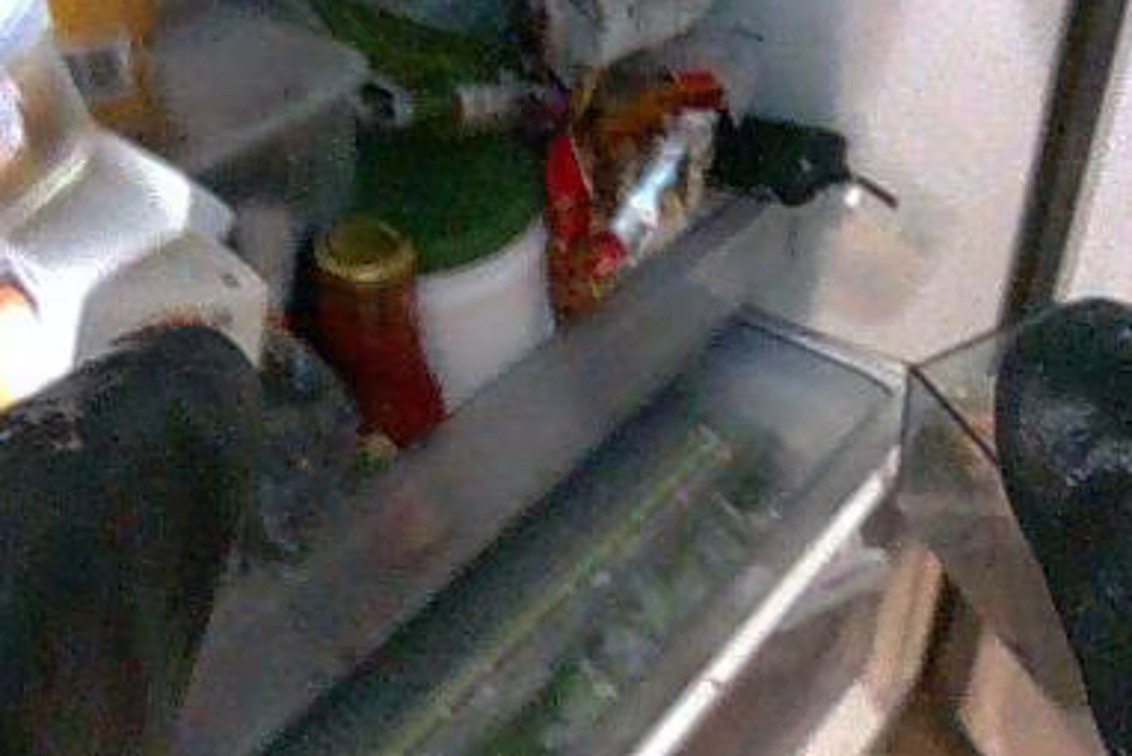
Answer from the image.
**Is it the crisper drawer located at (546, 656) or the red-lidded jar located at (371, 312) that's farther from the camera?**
It would be the crisper drawer.

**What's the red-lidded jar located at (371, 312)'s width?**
I'd put it at 4.1 centimeters.

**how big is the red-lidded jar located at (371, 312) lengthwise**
9.1 centimeters, roughly.

